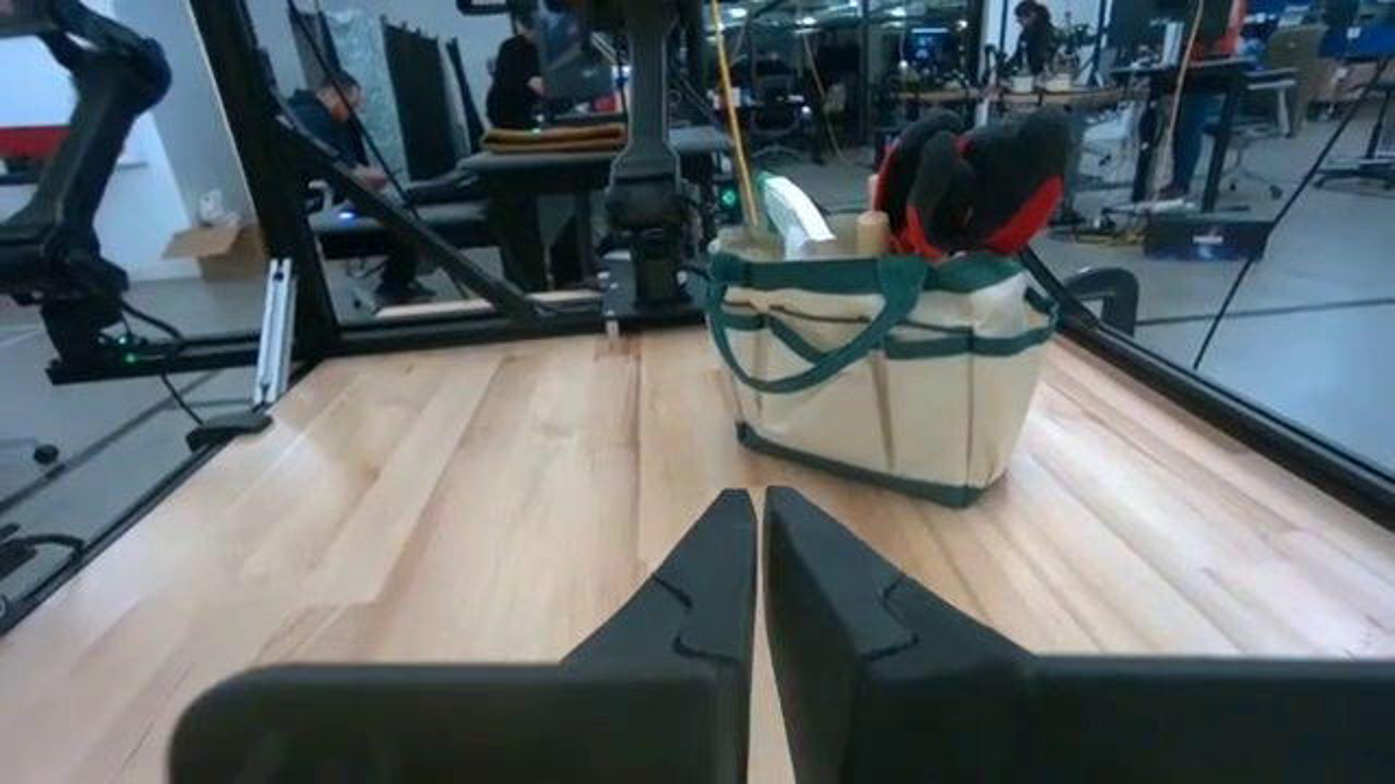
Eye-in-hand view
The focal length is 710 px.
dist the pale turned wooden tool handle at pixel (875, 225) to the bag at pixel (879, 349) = 0.065m
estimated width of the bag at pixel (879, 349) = 0.175m
